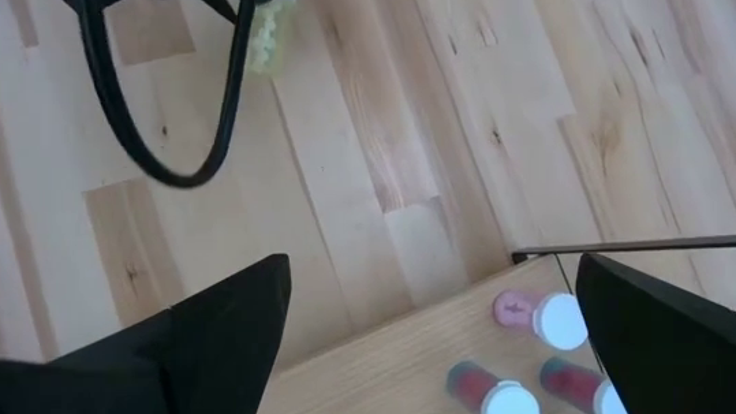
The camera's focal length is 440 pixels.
Between the spot at pixel (540, 179) and the spot at pixel (652, 252), which is further from where the shot was taken?
The spot at pixel (540, 179).
Between the spot at pixel (175, 373) and the spot at pixel (500, 370), which is further from where the shot was taken?
The spot at pixel (500, 370).
Between the spot at pixel (157, 297) and the spot at pixel (604, 403), which is further from where the shot was taken?
The spot at pixel (157, 297).
What's the depth of the spot at pixel (684, 366) in this frame, in metres?
~0.069 m.
Checking: how far is the spot at pixel (175, 373) from the spot at pixel (684, 366), in metres?
~0.079 m.
What's the as-the-crow-flies distance from the spot at pixel (500, 370) to the spot at pixel (157, 297), in metres?
~0.216 m.
